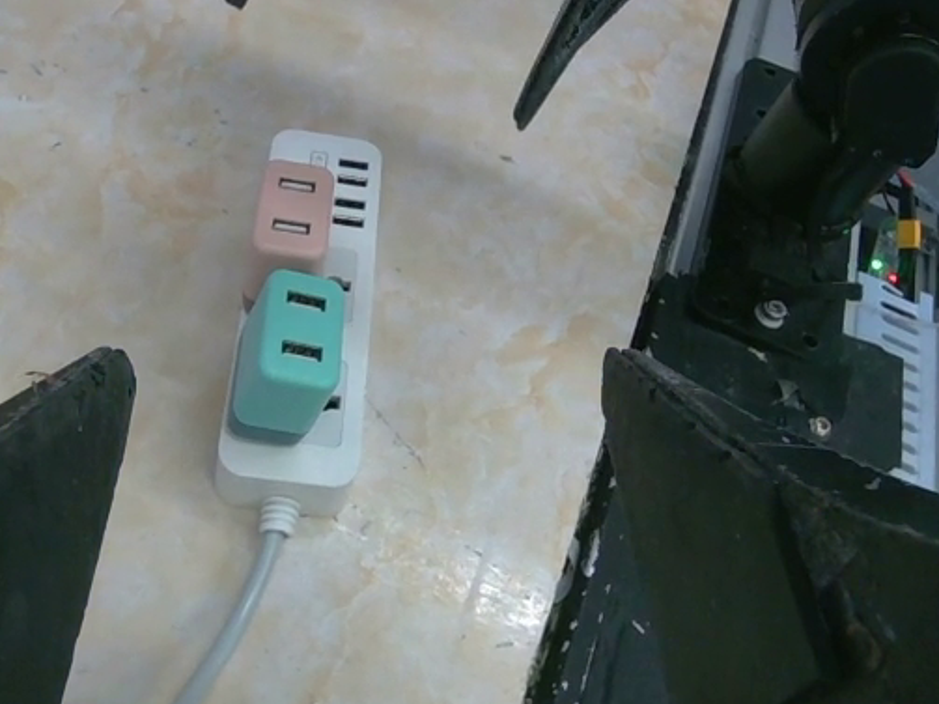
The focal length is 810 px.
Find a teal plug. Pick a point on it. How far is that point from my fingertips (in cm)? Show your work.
Where the fingertips would meet: at (364, 370), depth: about 14.9 cm
Teal plug: at (288, 366), depth: about 23.7 cm
Ahead = object depth - fingertip depth = 23.7 - 14.9 = 8.8 cm
Right of the fingertips: about -2.2 cm
Down from the fingertips: about 1.0 cm
Total distance = sqrt(ahead^2 + right^2 + down^2) = sqrt(8.8^2 + (-2.2)^2 + 1.0^2) = 9.1 cm
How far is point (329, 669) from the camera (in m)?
0.264
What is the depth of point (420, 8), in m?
0.465
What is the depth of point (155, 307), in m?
0.329
